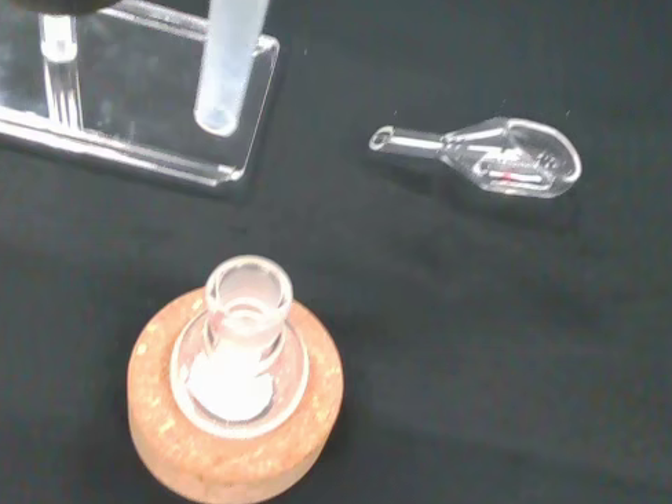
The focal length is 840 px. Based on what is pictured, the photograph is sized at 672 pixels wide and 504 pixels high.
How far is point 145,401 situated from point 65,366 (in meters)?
0.052

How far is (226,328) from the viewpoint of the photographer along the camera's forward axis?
0.267 metres

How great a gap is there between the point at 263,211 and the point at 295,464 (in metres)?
0.133

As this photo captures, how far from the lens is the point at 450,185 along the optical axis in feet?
1.373

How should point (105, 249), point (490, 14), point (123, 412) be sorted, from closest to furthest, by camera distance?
1. point (123, 412)
2. point (105, 249)
3. point (490, 14)

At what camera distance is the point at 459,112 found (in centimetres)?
44.8

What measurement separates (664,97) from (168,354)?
337 millimetres

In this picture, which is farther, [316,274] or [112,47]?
[112,47]

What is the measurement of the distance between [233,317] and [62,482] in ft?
0.319

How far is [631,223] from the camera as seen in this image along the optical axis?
0.429 m

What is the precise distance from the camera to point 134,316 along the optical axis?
34.4 cm

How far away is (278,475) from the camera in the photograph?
0.292 m

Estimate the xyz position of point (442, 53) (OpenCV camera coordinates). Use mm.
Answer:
(60, -111, 472)

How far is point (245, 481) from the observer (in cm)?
28.7

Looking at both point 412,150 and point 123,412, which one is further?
point 412,150

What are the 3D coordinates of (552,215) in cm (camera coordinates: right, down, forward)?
(10.8, -1.8, 42.2)

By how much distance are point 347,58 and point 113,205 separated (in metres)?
0.157

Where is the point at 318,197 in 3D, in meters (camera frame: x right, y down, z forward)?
(-0.008, -0.026, 0.398)

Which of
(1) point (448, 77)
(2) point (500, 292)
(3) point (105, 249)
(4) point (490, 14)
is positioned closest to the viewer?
(3) point (105, 249)

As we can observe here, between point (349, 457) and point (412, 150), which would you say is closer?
point (349, 457)

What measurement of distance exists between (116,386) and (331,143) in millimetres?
162

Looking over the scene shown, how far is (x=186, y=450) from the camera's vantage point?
0.285 m

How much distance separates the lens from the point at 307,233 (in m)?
0.385
